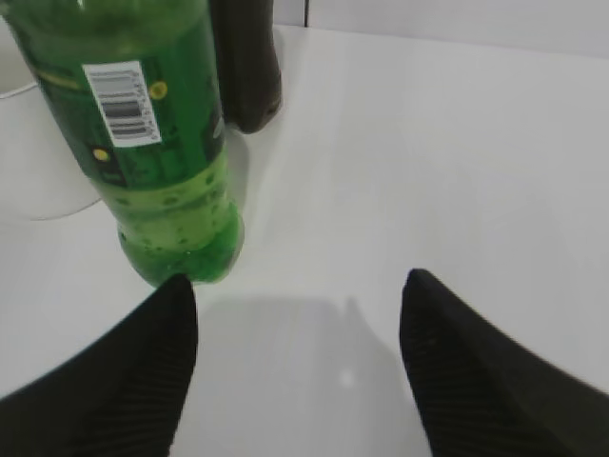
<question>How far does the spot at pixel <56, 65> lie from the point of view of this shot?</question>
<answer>approx. 14.0 cm</answer>
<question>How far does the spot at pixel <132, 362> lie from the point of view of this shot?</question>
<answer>approx. 8.0 cm</answer>
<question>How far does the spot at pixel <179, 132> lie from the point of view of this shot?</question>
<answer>approx. 17.0 cm</answer>
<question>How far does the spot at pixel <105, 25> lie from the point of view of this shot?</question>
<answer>approx. 13.3 cm</answer>
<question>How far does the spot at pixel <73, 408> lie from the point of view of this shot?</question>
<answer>approx. 6.6 cm</answer>
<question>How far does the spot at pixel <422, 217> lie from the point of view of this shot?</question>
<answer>approx. 25.2 cm</answer>
